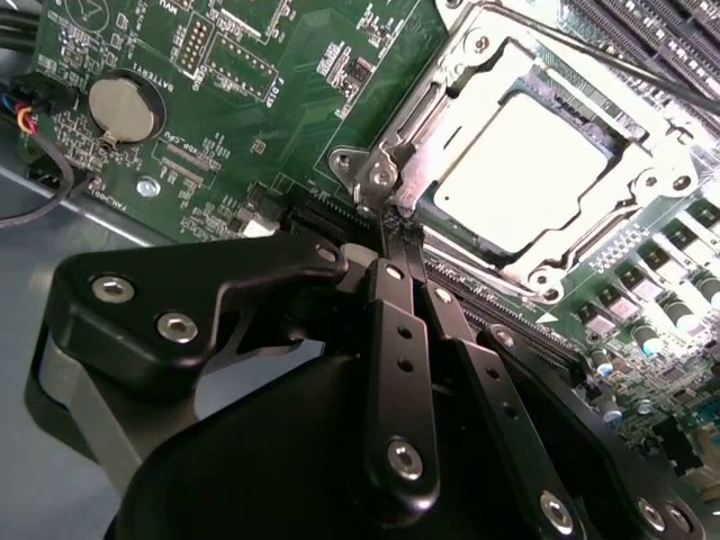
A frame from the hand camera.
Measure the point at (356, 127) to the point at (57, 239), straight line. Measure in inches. ~4.1 in.
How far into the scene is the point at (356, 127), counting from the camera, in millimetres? ~140 mm.
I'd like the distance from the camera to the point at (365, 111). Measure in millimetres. ~137 mm.
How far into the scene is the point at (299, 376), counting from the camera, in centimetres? ~8.1 cm.
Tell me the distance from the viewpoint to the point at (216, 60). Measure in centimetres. ~13.1 cm.
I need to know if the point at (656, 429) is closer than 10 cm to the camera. No.
